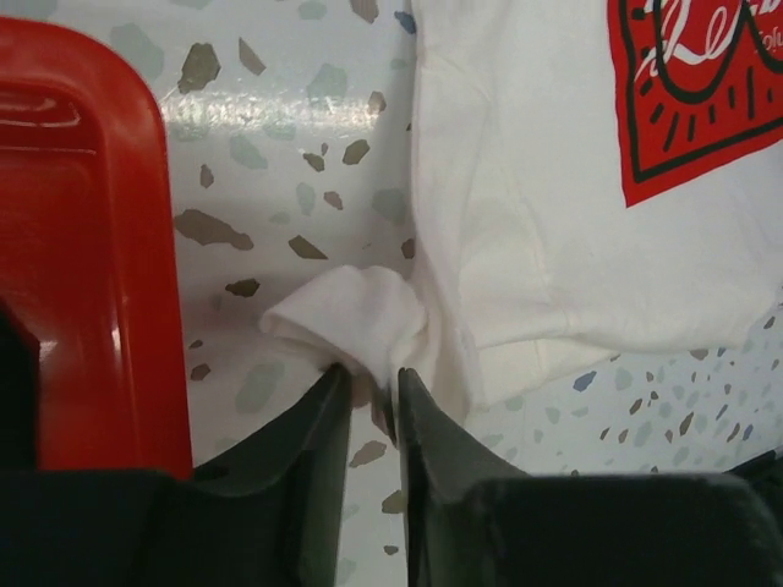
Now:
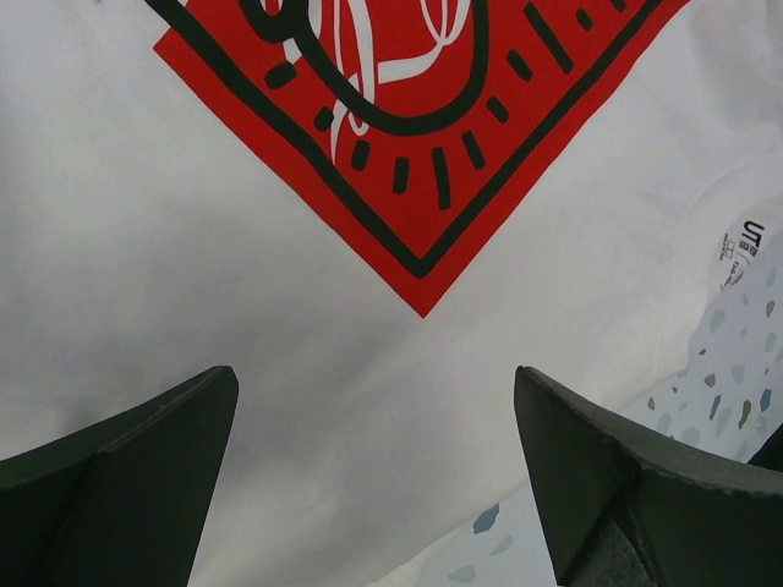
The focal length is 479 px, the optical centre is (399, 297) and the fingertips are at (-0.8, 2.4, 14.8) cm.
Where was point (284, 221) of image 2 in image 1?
[602, 99]
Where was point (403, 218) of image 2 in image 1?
[645, 140]
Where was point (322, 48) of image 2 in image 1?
[660, 14]
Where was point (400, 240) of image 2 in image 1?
[638, 152]
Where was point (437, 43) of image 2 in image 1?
[705, 54]
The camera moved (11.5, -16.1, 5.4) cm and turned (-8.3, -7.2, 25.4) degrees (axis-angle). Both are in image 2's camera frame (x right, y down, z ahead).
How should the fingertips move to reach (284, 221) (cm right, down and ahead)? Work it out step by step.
Match in image 1: (602, 99)
Lens distortion: small
Corrected for the turn = (602, 99) rotated by (8.3, 7.2, -25.4) degrees = (558, -95)
Parallax in y = -95 − 221 = -316 px
Pixels from centre = -95 − 297 = -392 px
Depth = (focal length × move down − pixels from centre × move ahead) / parallax = (479 × (-16.1) − (-392) × 5.4) / (-316) = (-7711.9 − (-2116.8)) / (-316) = -5595.1 / (-316) = 17.7 cm
Right of the camera = (x − centre x) × depth / focal length = (284 − 399) × 17.7 / 479 = -4.2 cm
Down from the camera = (y − centre y) × depth / focal length = (221 − 297) × 17.7 / 479 = -2.8 cm
Offset = (right, down, depth) − fingertips = (-4.2, -2.8, 17.7) − (-0.8, 2.4, 14.8) = (-3.4, -5.2, 2.9) cm
Is that point where the fingertips would close? no
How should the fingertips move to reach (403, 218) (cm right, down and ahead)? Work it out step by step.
Match in image 1: (645, 140)
Lens distortion: small
Corrected for the turn = (645, 140) rotated by (8.3, 7.2, -25.4) degrees = (624, -75)
Parallax in y = -75 − 218 = -293 px
Pixels from centre = -75 − 297 = -372 px
Depth = (focal length × move down − pixels from centre × move ahead) / parallax = (479 × (-16.1) − (-372) × 5.4) / (-293) = (-7711.9 − (-2008.8)) / (-293) = -5703.1 / (-293) = 19.5 cm
Right of the camera = (x − centre x) × depth / focal length = (403 − 399) × 19.5 / 479 = 0.2 cm
Down from the camera = (y − centre y) × depth / focal length = (218 − 297) × 19.5 / 479 = -3.2 cm
Offset = (right, down, depth) − fingertips = (0.2, -3.2, 19.5) − (-0.8, 2.4, 14.8) = (1.0, -5.6, 4.7) cm
Is that point where the fingertips would close? no
